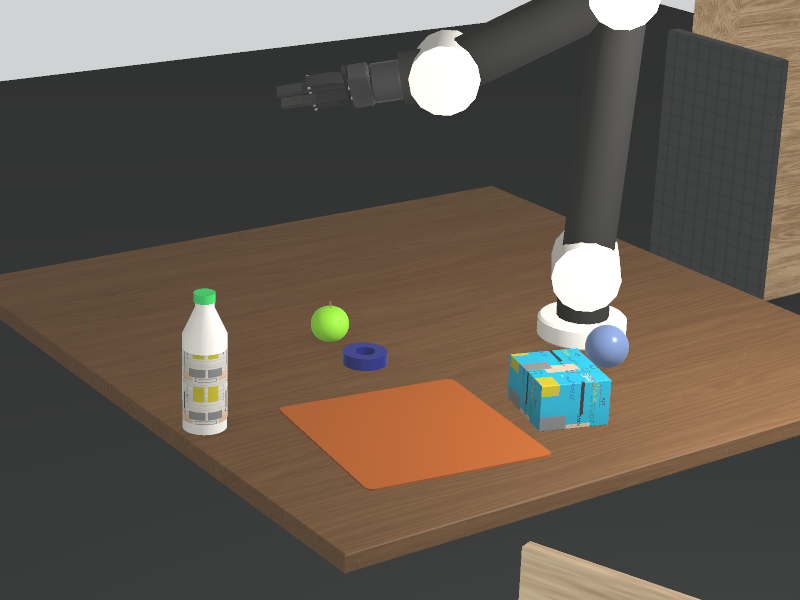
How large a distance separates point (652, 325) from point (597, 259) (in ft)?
0.716

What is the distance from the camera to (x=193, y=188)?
5.923 metres

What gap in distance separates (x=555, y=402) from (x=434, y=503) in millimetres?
301

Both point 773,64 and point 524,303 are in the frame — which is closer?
point 524,303

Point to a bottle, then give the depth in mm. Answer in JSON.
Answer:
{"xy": [204, 368], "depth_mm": 2644}

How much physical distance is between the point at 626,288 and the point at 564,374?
1.926 ft

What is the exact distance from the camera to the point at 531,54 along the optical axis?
2.915m

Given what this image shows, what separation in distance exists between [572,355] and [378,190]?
125.79 inches

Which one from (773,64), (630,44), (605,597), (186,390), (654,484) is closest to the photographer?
(605,597)

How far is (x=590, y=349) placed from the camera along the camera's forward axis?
9.628ft

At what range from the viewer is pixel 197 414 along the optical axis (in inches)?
105.09

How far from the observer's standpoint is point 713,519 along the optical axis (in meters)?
3.928

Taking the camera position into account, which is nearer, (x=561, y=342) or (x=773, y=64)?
(x=561, y=342)

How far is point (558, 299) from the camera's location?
10.037ft

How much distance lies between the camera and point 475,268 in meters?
3.371

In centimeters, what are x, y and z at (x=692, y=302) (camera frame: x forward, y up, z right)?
(324.7, -0.4, 49.1)

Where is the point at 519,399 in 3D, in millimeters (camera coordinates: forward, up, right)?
(2792, -144, 172)

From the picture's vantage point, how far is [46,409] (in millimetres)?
4328
